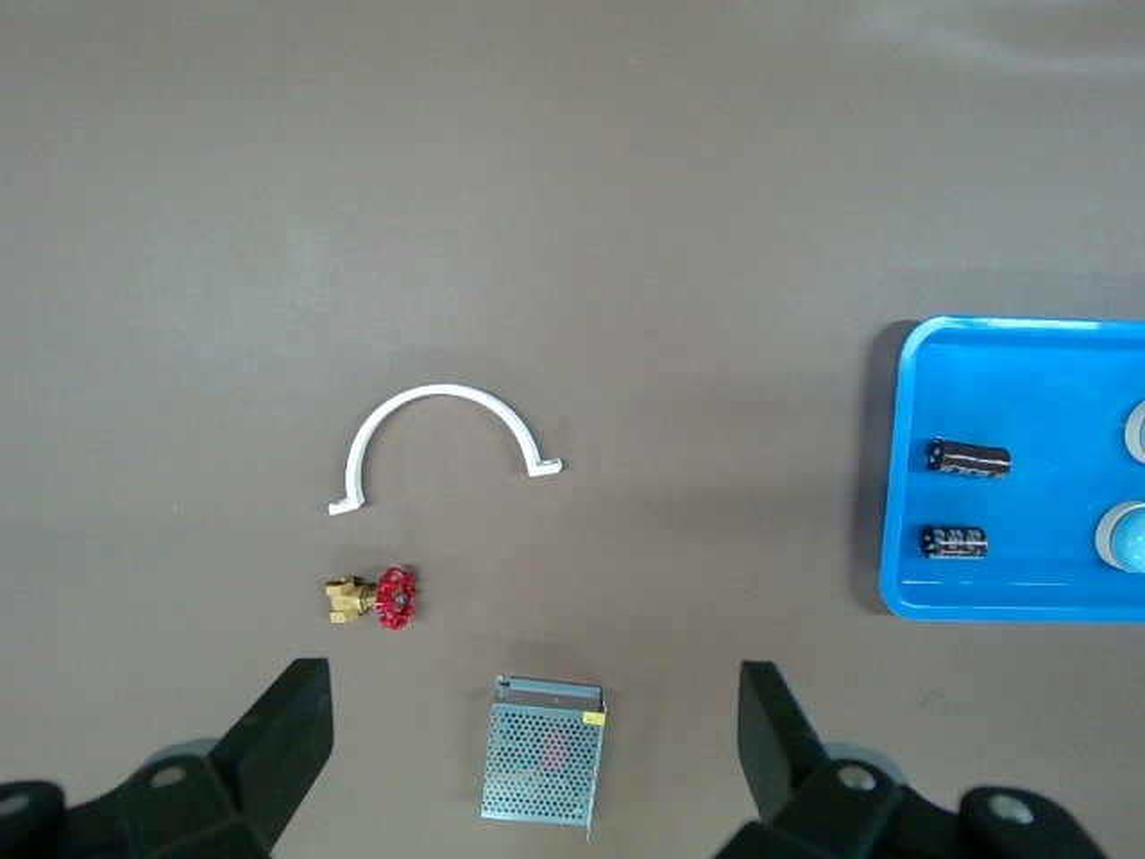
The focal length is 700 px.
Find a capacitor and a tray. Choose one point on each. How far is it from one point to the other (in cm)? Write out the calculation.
Capacitor: at (952, 457), depth: about 58.7 cm
Tray: at (1043, 389), depth: about 61.1 cm
Offset in the image plane: about 11.2 cm
Depth offset = 61.1 - 58.7 = 2.4 cm
Total distance = sqrt(offset in the image plane^2 + depth offset^2) = sqrt(11.2^2 + 2.4^2) = 11.5 cm
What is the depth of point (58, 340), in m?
0.58
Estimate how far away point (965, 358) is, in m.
0.61
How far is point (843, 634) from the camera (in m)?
0.64
